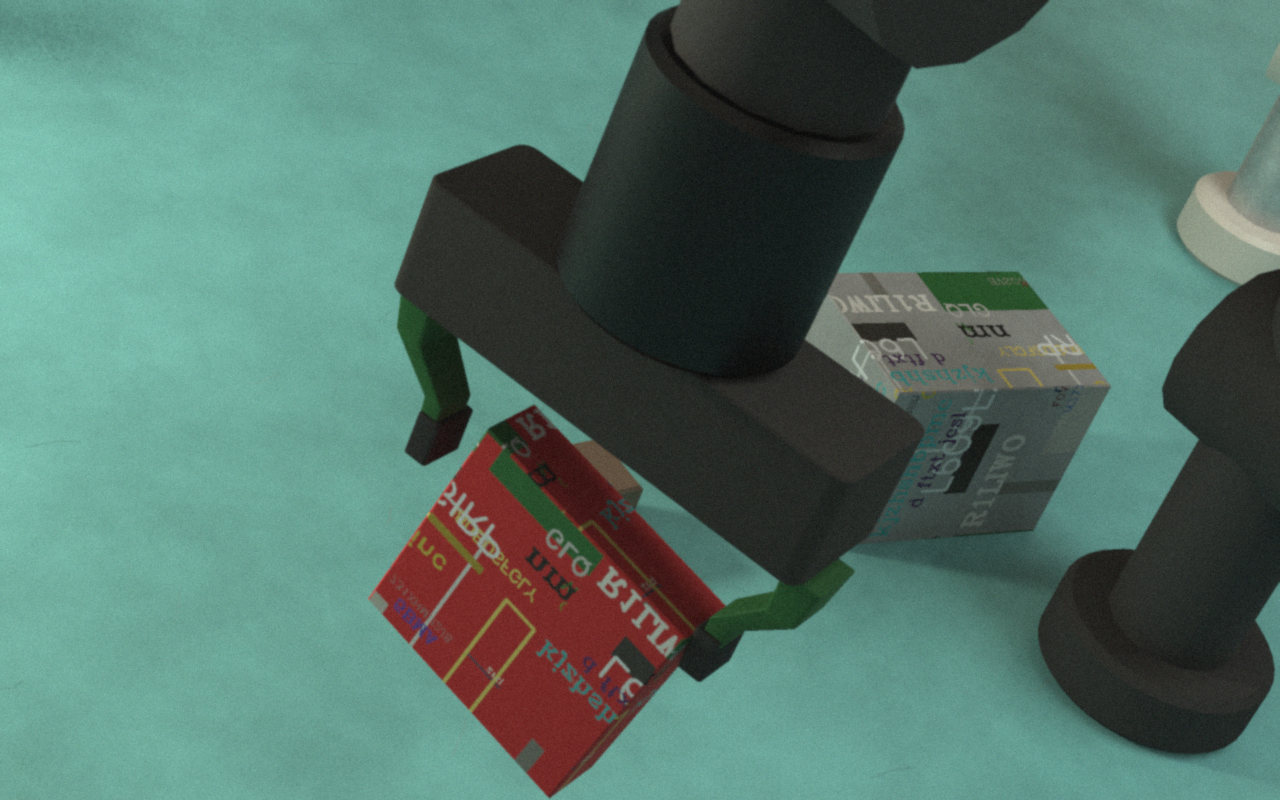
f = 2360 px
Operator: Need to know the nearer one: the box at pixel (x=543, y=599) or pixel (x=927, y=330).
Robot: the box at pixel (x=543, y=599)
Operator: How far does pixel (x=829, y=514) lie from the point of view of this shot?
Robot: about 635mm
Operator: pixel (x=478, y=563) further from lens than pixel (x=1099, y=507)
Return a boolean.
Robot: false
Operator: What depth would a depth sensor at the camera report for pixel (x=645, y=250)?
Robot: about 624mm
